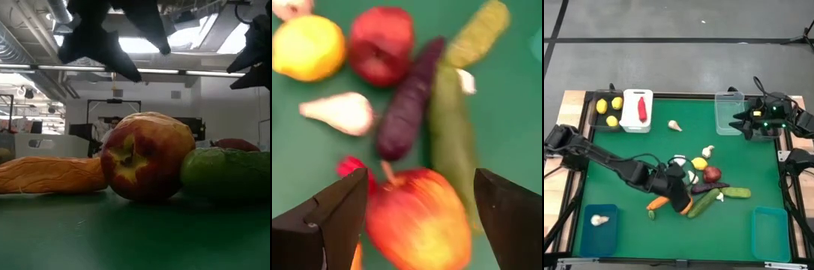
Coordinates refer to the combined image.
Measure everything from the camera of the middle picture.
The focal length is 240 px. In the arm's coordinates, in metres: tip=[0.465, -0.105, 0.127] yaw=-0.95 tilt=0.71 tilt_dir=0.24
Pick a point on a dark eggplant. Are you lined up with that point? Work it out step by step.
Dark eggplant: at (408, 105)
Where the gripper would land, going straight down: (371, 194)
Gap right in the picture ~ 0.035 m
Gap up in the picture ~ 0.081 m
Picture right, in the arm's axes = (cos(yaw), sin(yaw)) = (cos(-0.95), sin(-0.95)) = (0.582, -0.813)
Picture up, in the arm's axes = (-sin(yaw), cos(yaw)) = (0.813, 0.582)
Move = gap right * picture right + gap up * picture up = 0.035 * (0.582, -0.813) + 0.081 * (0.813, 0.582) = (0.086, 0.019) m
Target = tip + move = (0.465, -0.105) + (0.086, 0.019) = (0.551, -0.086) m
Distance to move = sqrt(0.086**2 + 0.019**2) = 0.088 m
Lined up (within 0.02 m)? 0.088 >= 0.02, so no
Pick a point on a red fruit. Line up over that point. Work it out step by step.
Red fruit: at (383, 43)
Where the gripper would land, going straight down: (371, 194)
Gap right in the picture ~ 0.004 m
Gap up in the picture ~ 0.130 m
Picture right, in the arm's axes = (cos(yaw), sin(yaw)) = (cos(-0.95), sin(-0.95)) = (0.582, -0.813)
Picture up, in the arm's axes = (-sin(yaw), cos(yaw)) = (0.813, 0.582)
Move = gap right * picture right + gap up * picture up = 0.004 * (0.582, -0.813) + 0.130 * (0.813, 0.582) = (0.108, 0.072) m
Target = tip + move = (0.465, -0.105) + (0.108, 0.072) = (0.573, -0.033) m
Distance to move = sqrt(0.108**2 + 0.072**2) = 0.130 m
Already lined up (within 0.02 m)? 0.130 >= 0.02, so no
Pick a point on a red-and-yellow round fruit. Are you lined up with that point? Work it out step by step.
Red-and-yellow round fruit: at (416, 220)
Where the gripper would land, going straight down: (371, 194)
Gap right in the picture ~ 0.028 m
Gap up in the picture ~ -0.020 m
Picture right, in the arm's axes = (cos(yaw), sin(yaw)) = (cos(-0.95), sin(-0.95)) = (0.582, -0.813)
Picture up, in the arm's axes = (-sin(yaw), cos(yaw)) = (0.813, 0.582)
Move = gap right * picture right + gap up * picture up = 0.028 * (0.582, -0.813) + (-0.020) * (0.813, 0.582) = (0.000, -0.034) m
Target = tip + move = (0.465, -0.105) + (0.000, -0.034) = (0.465, -0.139) m
Distance to move = sqrt(0.000**2 + (-0.034)**2) = 0.034 m
Lined up (within 0.02 m)? 0.034 >= 0.02, so no
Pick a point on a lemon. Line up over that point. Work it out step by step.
Lemon: at (308, 46)
Where the gripper would land, going straight down: (371, 194)
Gap right in the picture ~ -0.059 m
Gap up in the picture ~ 0.125 m
Picture right, in the arm's axes = (cos(yaw), sin(yaw)) = (cos(-0.95), sin(-0.95)) = (0.582, -0.813)
Picture up, in the arm's axes = (-sin(yaw), cos(yaw)) = (0.813, 0.582)
Move = gap right * picture right + gap up * picture up = -0.059 * (0.582, -0.813) + 0.125 * (0.813, 0.582) = (0.067, 0.121) m
Target = tip + move = (0.465, -0.105) + (0.067, 0.121) = (0.532, 0.016) m
Distance to move = sqrt(0.067**2 + 0.121**2) = 0.138 m
Already lined up (within 0.02 m)? 0.138 >= 0.02, so no
